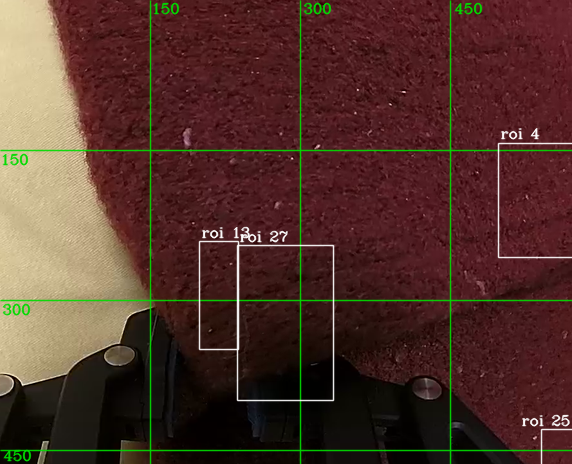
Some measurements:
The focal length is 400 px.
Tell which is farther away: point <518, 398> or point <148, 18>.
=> point <518, 398>
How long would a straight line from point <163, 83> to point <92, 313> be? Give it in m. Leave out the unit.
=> 0.063
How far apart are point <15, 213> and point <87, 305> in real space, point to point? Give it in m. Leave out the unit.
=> 0.033
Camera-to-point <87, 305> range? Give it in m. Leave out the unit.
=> 0.094
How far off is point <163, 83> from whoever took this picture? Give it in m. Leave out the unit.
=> 0.090
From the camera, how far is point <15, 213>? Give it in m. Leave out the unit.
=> 0.092
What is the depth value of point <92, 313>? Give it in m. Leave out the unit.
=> 0.094
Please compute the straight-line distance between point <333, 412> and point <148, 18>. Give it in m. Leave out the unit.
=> 0.103
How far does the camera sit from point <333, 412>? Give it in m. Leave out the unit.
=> 0.071
